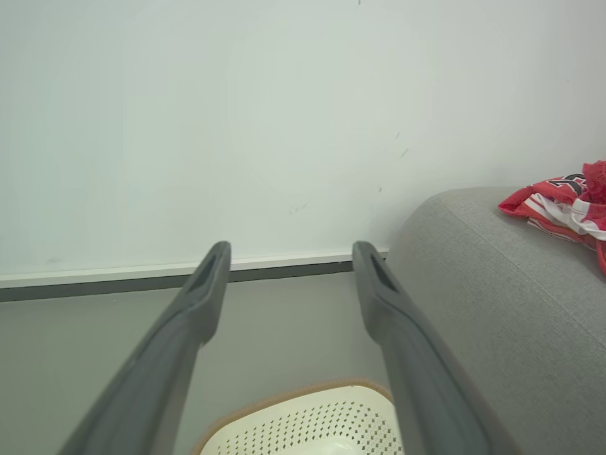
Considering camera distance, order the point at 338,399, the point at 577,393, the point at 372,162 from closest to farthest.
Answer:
the point at 577,393 → the point at 338,399 → the point at 372,162

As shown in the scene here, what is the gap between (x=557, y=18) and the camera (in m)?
0.591

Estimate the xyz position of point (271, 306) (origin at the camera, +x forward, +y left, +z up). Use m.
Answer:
(0.697, 0.070, -0.183)

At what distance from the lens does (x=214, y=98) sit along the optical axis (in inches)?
19.49

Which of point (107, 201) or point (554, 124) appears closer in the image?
point (107, 201)

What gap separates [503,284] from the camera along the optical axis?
17.35 inches

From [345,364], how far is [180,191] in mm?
473

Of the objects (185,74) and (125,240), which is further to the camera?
(125,240)

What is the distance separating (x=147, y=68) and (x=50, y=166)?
8.87 inches

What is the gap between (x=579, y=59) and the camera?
0.663 metres

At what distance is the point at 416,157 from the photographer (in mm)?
690

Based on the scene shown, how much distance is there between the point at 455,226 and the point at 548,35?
453 millimetres

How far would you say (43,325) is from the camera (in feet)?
1.774

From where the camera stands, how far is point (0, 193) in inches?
18.13

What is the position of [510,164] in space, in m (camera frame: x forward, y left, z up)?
(0.792, -0.535, 0.161)

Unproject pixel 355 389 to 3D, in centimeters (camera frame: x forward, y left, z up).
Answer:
(43.7, -7.8, -23.9)

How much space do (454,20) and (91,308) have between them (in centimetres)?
87.8

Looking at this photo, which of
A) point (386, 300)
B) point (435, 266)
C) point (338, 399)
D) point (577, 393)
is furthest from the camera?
point (435, 266)

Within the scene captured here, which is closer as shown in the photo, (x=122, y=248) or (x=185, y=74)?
(x=185, y=74)

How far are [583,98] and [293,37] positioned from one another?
734 mm

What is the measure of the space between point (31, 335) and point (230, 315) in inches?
14.67

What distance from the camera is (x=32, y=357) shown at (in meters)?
0.490

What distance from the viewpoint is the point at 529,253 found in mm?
447
